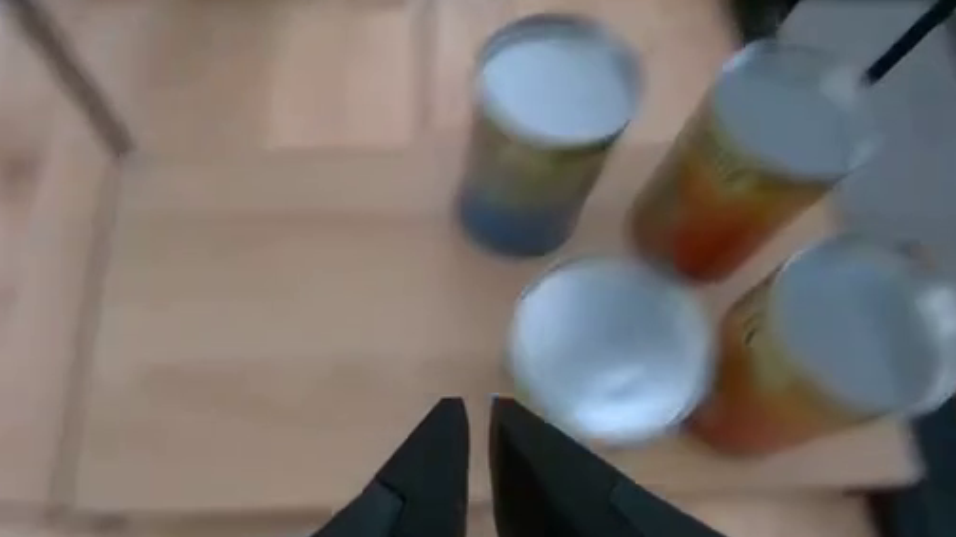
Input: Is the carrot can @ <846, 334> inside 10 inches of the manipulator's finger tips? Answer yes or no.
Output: Yes.
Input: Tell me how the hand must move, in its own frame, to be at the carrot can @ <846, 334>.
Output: Right 5.4 inches, down 0.9 inches and forward 4.0 inches.
